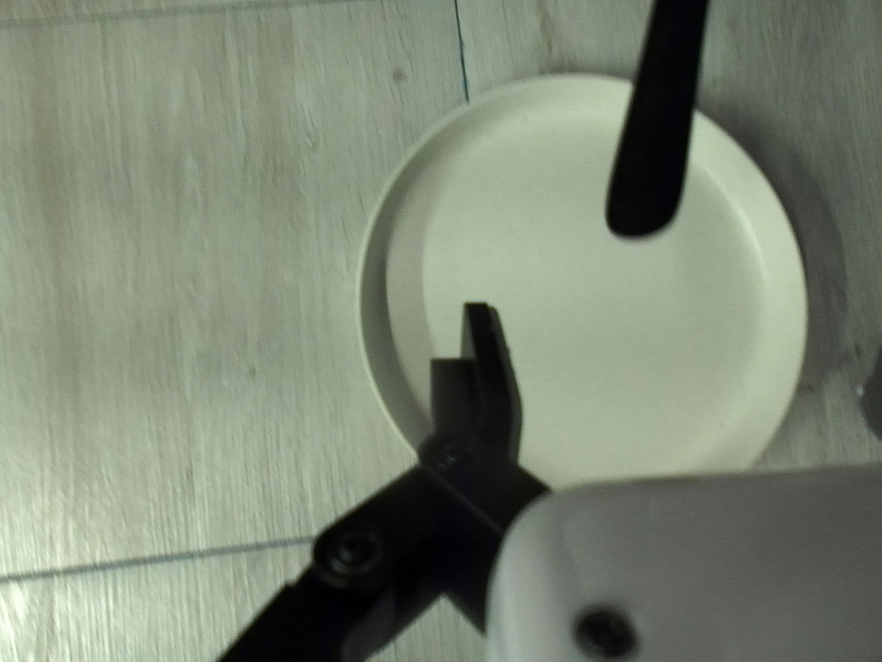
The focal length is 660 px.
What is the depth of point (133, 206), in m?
0.375
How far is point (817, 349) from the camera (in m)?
0.390
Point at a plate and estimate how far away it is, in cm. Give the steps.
Pixel: (654, 322)
Edges: (359, 301), (800, 257)
Apparent span = sqrt((800 - 359)**2 + (301 - 257)**2) = 443 px
True span ~ 24.7 cm
Depth = focal length * true span / apparent span = 660 * 24.7 / 443 = 36.8 cm
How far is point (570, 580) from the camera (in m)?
0.074
